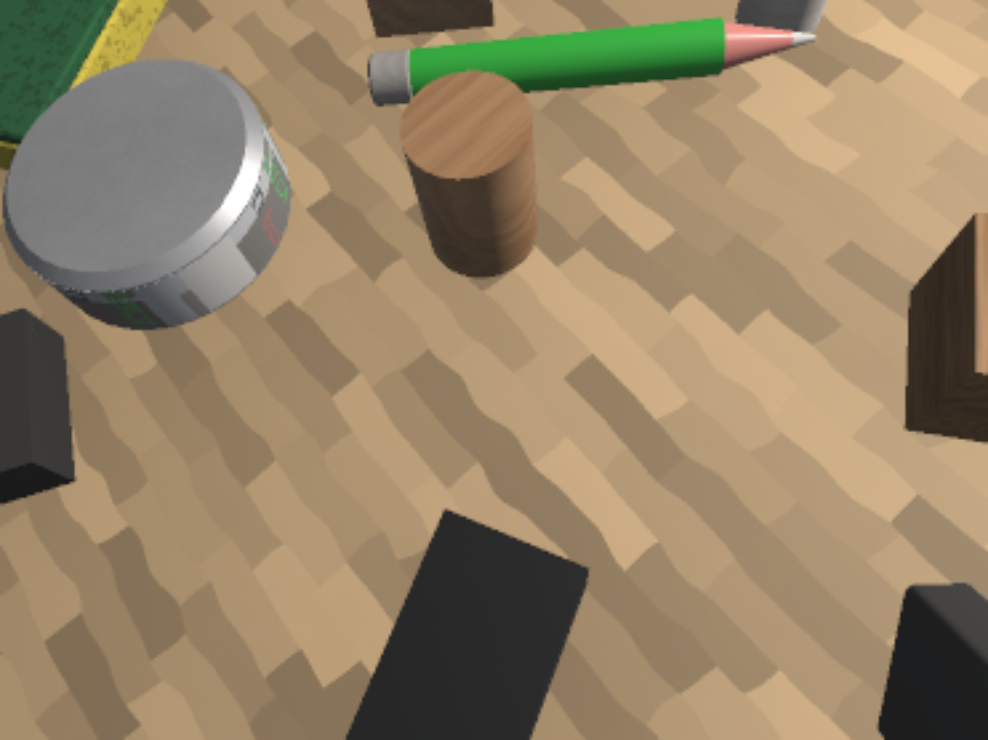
side offset from the gripper to the can @ (147, 195) ... left by 7.8 cm
gripper advance to level with the marker ... 19.4 cm
three-part gripper move to the block @ (459, 688) ... right by 1.0 cm, down by 6.1 cm, forward by 6.7 cm
the cylinder @ (472, 171) offset left or right of the fingertips ... right by 1.5 cm
the surface at (930, 99) vertical alignment error from the gripper axis, hand camera ... up by 5.9 cm
